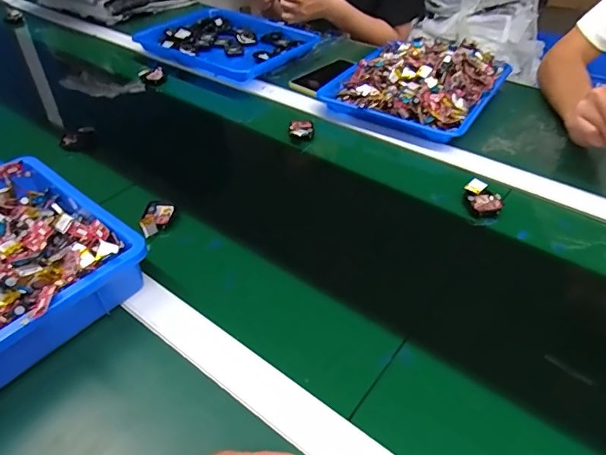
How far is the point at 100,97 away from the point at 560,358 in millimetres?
1237

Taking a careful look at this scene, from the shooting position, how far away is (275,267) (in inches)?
18.93

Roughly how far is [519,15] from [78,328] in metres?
1.432

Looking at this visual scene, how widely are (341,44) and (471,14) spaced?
1.947 ft

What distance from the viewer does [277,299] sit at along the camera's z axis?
1.496ft

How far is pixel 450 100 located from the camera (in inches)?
26.66

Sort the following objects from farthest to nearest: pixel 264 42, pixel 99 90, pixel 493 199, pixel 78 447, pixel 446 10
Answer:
pixel 446 10 → pixel 99 90 → pixel 264 42 → pixel 493 199 → pixel 78 447

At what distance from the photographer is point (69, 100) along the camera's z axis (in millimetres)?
1217

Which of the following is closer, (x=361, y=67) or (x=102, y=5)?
(x=361, y=67)

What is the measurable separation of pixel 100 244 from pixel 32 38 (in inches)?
39.13

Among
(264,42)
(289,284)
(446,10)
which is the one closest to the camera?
(289,284)

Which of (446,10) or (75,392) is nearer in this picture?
(75,392)

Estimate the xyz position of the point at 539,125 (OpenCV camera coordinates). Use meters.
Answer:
(0.363, -0.157, 0.691)

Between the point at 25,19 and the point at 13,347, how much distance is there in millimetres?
1065

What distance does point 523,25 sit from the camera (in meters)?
1.326

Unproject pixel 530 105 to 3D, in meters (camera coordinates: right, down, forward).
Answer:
(0.372, -0.199, 0.734)

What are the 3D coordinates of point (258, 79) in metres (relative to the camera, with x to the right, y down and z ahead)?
(-0.080, -0.262, 0.786)

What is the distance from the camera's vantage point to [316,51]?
0.909 meters

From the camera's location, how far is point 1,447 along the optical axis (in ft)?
1.133

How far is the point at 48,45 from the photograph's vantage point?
1108mm

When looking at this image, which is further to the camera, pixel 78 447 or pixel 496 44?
pixel 496 44

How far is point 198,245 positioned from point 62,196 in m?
0.159

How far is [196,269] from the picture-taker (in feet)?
1.584
